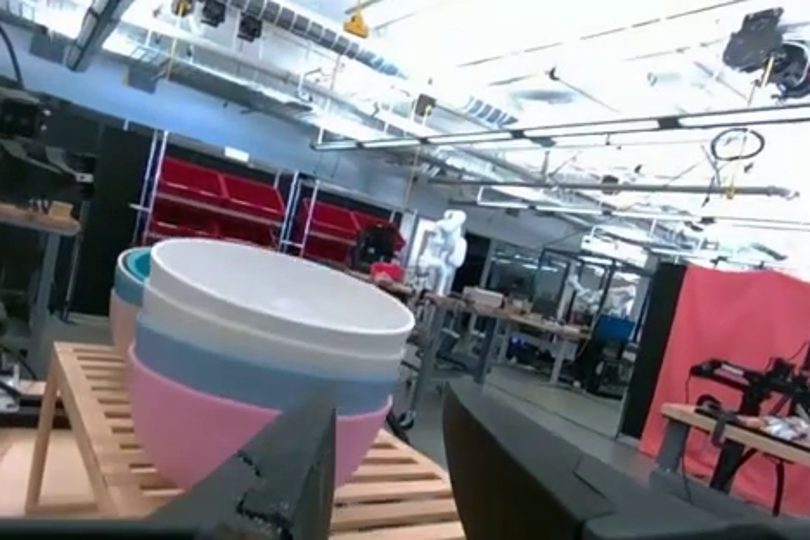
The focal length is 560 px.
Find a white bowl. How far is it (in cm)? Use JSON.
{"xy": [258, 288], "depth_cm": 34.5}
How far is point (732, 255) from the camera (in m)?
5.25
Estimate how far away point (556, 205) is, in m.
5.91
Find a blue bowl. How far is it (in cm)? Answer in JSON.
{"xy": [267, 385], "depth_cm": 25.3}
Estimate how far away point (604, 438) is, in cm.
458.2
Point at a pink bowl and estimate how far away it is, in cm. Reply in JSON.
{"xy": [120, 310], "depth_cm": 45.2}
